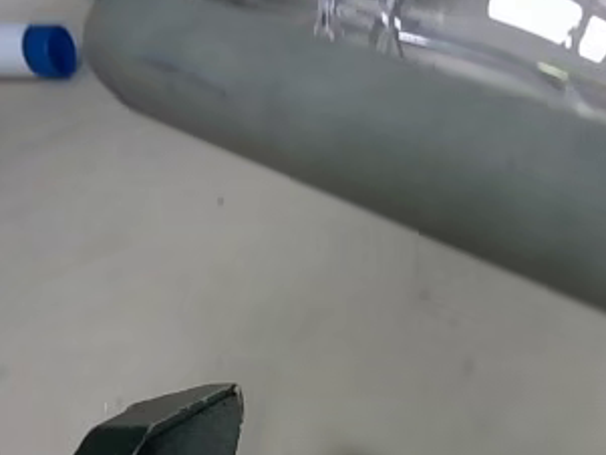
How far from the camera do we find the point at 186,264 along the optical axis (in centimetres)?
16.0

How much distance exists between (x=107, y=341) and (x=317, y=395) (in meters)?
0.042

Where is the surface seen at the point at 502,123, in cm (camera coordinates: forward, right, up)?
(13.6, 3.4, 1.8)

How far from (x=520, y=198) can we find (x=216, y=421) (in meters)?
0.066

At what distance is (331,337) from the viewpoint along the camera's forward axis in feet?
0.458

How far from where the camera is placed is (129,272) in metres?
0.161

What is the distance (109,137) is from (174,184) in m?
0.028

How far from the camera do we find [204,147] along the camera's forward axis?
0.190 m

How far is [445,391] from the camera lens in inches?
4.99

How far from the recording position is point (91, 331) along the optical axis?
0.494ft

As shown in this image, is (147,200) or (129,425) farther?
(147,200)

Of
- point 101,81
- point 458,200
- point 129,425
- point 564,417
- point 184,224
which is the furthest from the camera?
point 101,81

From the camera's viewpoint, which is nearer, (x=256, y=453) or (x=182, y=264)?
(x=256, y=453)

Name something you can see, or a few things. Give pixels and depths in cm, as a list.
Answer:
- grey case [439,172]: 14.0 cm

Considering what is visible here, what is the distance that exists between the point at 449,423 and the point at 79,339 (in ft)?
0.230

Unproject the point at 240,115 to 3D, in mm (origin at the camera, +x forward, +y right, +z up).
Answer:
(171, -12, 23)

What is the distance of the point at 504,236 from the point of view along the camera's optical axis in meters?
0.136

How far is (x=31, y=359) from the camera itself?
148mm
